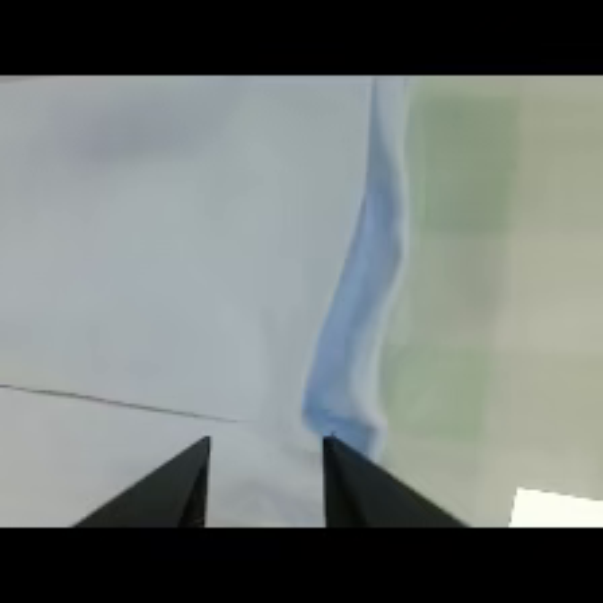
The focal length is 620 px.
(1) Depth to the surface at (318, 197), please. I need it in inches.
Solution: 8.5
(2) Camera-to-surface at (601, 445) range, in inches?
Solution: 9.0
(3) Is the surface at (458, 152) located more distant from the camera compared to the surface at (534, 445)? Yes or no?
Solution: No
(4) How far away from the viewer does the surface at (60, 402) sit, in inches?
Solution: 11.6
(5) distance the surface at (308, 119) and the surface at (534, 445)
I need it in inches.
Solution: 5.8
